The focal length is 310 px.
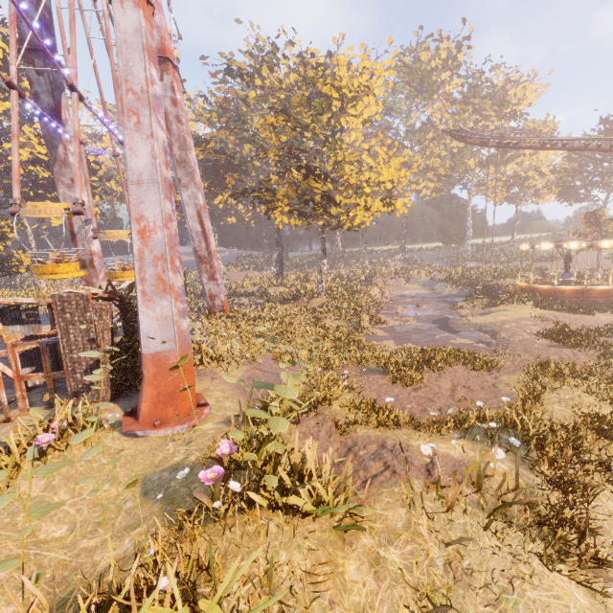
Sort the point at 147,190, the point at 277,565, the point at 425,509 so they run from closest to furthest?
the point at 277,565
the point at 425,509
the point at 147,190

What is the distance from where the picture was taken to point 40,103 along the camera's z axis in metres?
16.2

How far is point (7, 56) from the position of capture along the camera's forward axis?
1161 inches

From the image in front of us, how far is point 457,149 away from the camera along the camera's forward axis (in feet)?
186

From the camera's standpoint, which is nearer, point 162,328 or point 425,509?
point 425,509

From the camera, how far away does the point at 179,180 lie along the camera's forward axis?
19.0m

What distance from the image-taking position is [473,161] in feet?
184

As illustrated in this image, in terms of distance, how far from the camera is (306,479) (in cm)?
536

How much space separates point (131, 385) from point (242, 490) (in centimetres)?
794

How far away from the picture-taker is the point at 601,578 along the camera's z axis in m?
4.77

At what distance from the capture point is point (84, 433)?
621 centimetres

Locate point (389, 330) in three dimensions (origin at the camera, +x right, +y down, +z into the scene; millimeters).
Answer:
(5698, 1680, 21078)

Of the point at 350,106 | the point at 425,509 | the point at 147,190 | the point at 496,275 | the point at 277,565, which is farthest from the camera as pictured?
the point at 496,275

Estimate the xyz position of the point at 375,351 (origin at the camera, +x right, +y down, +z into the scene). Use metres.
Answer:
(3.32, 2.18, 14.66)

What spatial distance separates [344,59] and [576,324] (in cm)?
2269

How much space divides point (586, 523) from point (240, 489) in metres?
5.85

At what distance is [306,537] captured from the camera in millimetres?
4355

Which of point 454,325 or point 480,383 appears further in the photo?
point 454,325

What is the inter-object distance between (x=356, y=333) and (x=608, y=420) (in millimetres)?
13518

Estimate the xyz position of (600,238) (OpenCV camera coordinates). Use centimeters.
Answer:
(3487, -813, 3641)

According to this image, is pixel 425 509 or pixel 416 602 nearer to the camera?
pixel 416 602

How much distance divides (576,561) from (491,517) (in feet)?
4.04

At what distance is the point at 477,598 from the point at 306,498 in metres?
2.80
